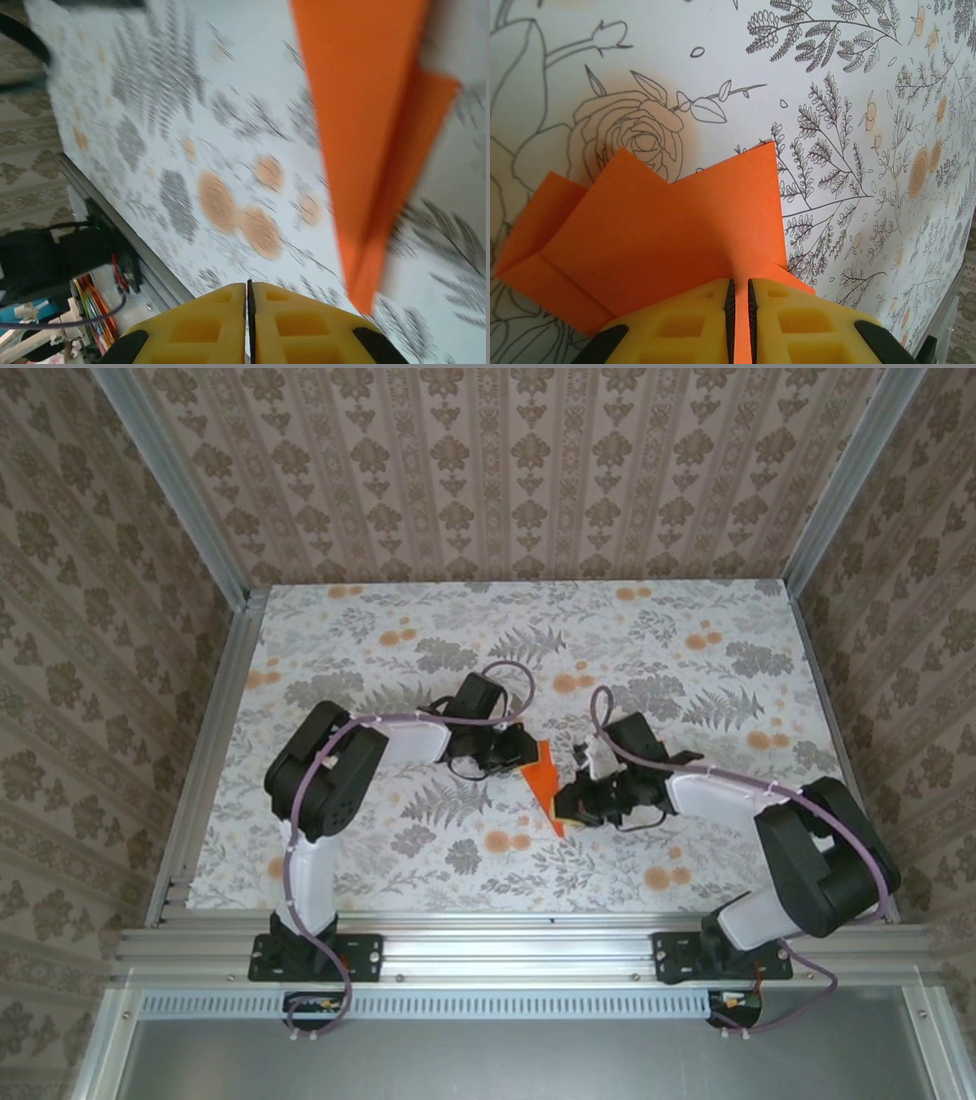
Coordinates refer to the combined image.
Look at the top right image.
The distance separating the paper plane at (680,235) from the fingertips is 3.1 cm.
